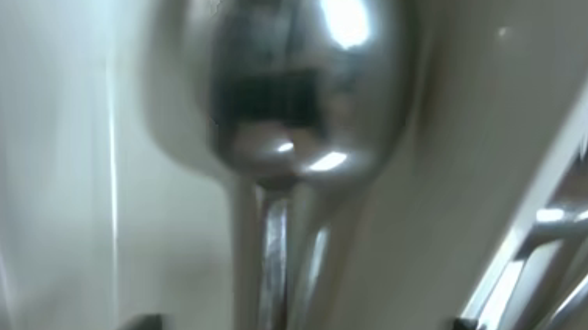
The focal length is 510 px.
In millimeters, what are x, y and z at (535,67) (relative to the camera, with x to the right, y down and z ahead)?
(47, -19, 96)

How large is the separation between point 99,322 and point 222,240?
0.06 m

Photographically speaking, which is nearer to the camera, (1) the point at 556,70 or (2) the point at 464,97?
(1) the point at 556,70

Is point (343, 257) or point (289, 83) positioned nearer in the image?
point (289, 83)

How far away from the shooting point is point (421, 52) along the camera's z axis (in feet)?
0.42

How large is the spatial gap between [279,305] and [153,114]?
8.2cm

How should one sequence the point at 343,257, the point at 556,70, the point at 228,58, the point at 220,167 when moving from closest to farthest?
the point at 556,70
the point at 228,58
the point at 220,167
the point at 343,257

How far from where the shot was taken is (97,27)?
0.12 meters

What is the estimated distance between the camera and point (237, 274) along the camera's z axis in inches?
6.67

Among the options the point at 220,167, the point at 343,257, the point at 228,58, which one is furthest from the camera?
the point at 343,257

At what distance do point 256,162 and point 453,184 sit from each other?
4.9 cm

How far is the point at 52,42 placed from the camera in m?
0.12

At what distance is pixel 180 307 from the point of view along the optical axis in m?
0.18

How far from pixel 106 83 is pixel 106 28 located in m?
0.01

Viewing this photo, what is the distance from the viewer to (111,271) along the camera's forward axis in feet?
0.54

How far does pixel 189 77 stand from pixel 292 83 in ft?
0.08

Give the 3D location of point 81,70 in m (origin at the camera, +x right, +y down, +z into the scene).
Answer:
(-0.051, -0.023, 0.122)

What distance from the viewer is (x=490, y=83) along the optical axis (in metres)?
0.11

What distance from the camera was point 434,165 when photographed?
0.13 metres

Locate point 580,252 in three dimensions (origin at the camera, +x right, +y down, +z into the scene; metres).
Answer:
(0.103, 0.032, 0.180)

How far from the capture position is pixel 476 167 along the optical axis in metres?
0.12

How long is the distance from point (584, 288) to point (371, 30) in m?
0.14
